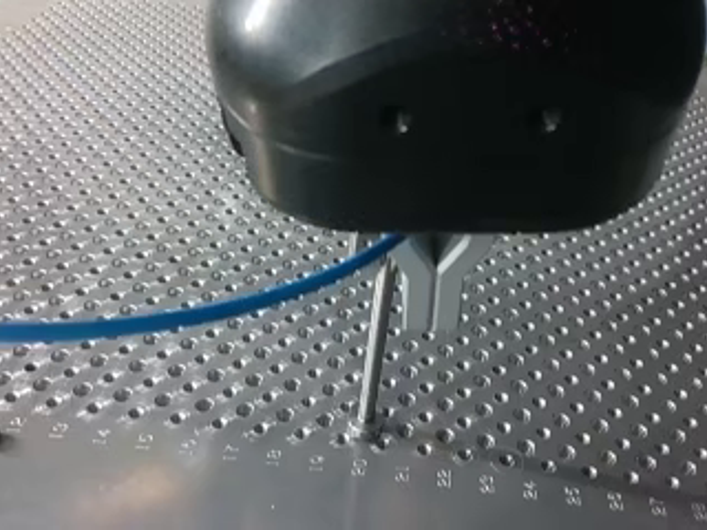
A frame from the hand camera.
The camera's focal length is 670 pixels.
I want to know how far the point at (650, 323) is from the camera. In inches, please. Roughly is fine.
about 16 inches
Of the post at (376, 341) and the point at (129, 312), which sits deeper in the scene?
the point at (129, 312)
Which one is more distant from the lens: the point at (25, 396) or the point at (9, 104)?
the point at (9, 104)
Estimate the distance between the camera and the point at (144, 197). In inches, please. Roughly is fine.
about 19 inches
how far is it the post at (376, 341) to the point at (9, 104)
In inches, please. Roughly is fine.
about 17 inches
Does the point at (392, 506) or the point at (496, 376) sit farther from the camera?
the point at (496, 376)
